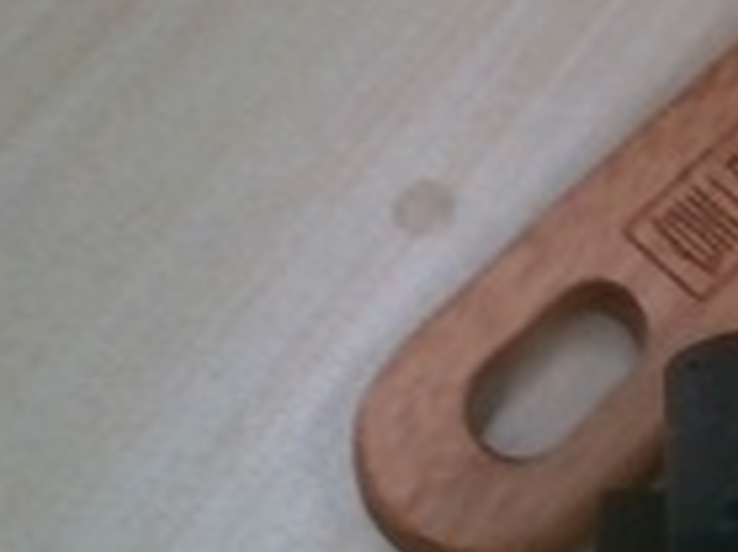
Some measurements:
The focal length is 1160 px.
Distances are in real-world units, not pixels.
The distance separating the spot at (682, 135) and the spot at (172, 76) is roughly 2.1 in.
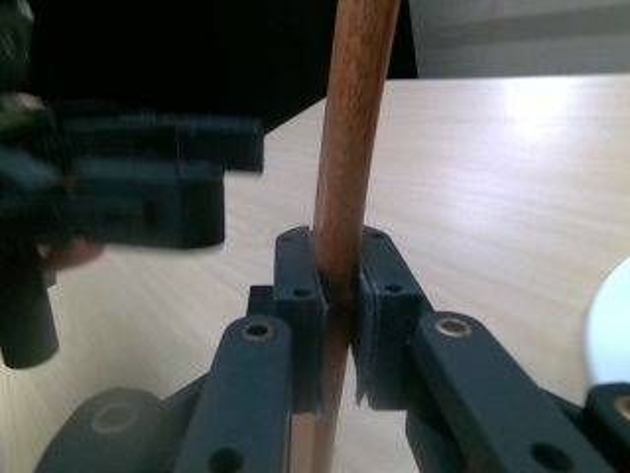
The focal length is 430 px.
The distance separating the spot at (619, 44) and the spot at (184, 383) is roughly 61.1 in.
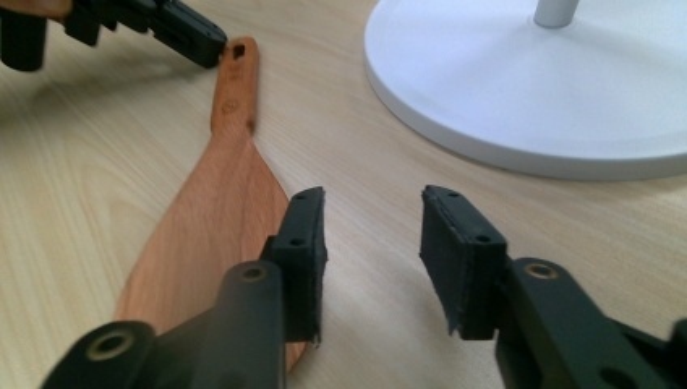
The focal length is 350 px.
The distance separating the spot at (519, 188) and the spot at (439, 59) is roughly 3.3 in.
